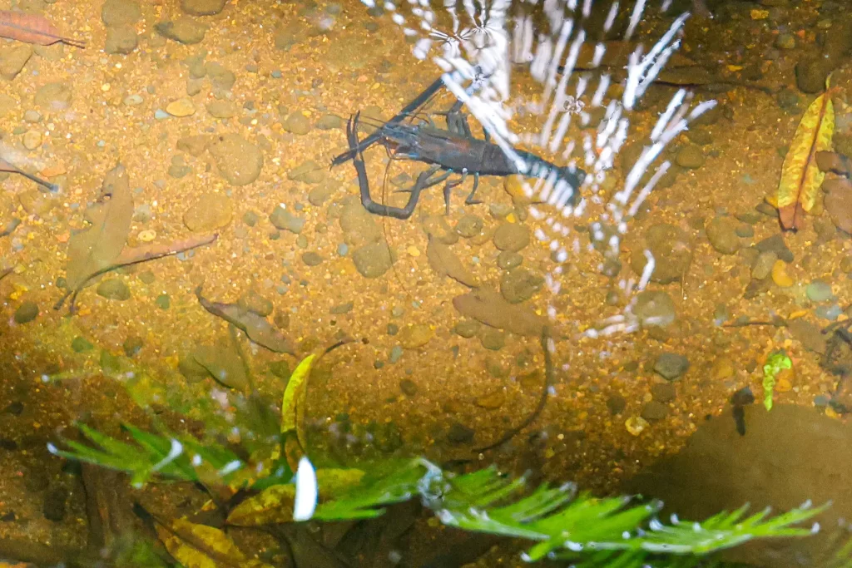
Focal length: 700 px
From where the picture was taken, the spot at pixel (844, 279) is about 0.354 metres away.
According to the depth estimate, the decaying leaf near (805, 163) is 0.356 metres from the camera.
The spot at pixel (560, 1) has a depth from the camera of 0.360 metres.
